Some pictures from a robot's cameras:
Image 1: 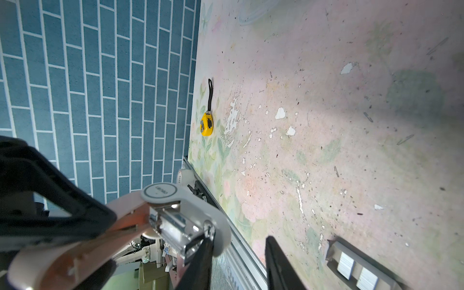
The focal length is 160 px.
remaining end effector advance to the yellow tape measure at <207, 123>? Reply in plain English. Still 39.2 centimetres.
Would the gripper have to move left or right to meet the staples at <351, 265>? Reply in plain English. I'm going with right.
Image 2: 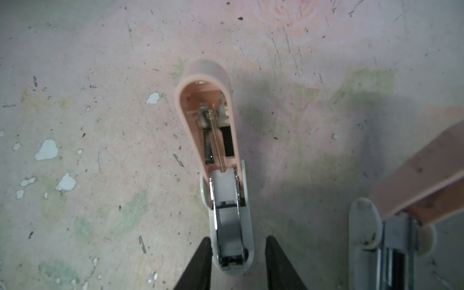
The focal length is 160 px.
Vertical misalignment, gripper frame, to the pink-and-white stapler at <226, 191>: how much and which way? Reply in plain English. Jog 2.3 centimetres up.
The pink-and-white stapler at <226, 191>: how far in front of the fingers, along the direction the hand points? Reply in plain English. Roughly 1.7 centimetres ahead of the tips.
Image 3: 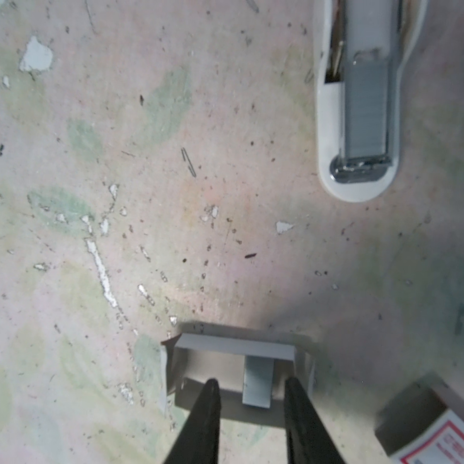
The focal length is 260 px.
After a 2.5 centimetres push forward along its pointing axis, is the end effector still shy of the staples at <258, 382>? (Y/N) N
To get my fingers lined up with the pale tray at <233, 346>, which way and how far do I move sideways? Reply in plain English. 0.5 centimetres to the left, approximately.
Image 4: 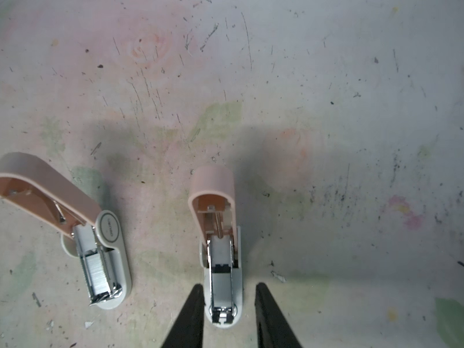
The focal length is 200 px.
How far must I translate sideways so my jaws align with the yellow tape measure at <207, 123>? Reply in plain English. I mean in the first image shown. That's 7.6 centimetres to the left.
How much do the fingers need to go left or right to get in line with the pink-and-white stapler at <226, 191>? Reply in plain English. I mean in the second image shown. Best guess: 0.4 centimetres to the left.
